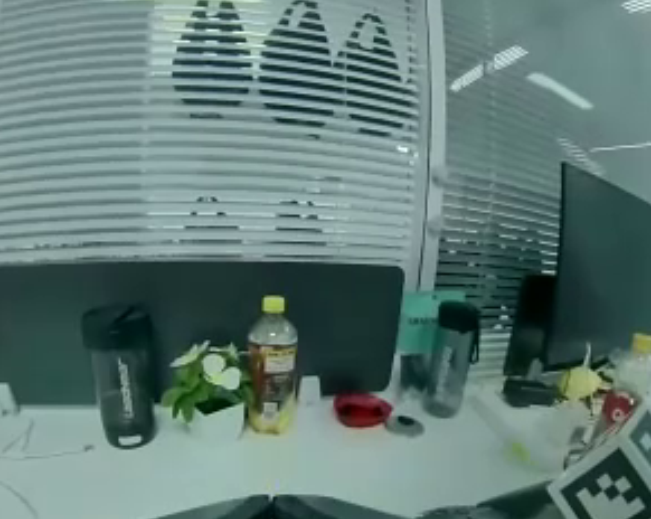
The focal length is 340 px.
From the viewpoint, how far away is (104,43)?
0.461 metres

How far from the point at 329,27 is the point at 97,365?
673 mm

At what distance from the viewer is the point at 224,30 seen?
53.6 cm

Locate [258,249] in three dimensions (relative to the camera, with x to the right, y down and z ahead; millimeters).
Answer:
(-111, -19, 560)

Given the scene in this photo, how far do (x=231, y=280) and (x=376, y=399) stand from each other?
1.038 ft

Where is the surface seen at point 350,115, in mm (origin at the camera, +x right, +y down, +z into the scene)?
(48, -261, 614)

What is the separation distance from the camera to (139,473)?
31.4cm

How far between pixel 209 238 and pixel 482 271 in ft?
1.822

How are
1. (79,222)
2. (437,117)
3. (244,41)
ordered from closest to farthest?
(79,222), (244,41), (437,117)

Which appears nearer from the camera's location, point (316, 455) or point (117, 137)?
point (316, 455)

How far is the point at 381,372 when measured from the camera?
58.5cm

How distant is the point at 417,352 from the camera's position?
0.596 metres

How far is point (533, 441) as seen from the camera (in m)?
0.461

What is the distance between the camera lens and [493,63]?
689 millimetres

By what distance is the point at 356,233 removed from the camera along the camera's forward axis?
617 millimetres

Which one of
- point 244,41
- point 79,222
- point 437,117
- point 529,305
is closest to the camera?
point 79,222

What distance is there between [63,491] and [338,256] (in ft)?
1.785

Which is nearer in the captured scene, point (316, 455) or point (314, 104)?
point (316, 455)

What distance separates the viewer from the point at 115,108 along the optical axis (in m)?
0.476

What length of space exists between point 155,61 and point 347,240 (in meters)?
0.447

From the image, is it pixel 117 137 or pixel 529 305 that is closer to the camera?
pixel 117 137

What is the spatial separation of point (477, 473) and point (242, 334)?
1.300 feet

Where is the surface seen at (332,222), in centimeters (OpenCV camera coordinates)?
(1.2, -6.5, 60.4)
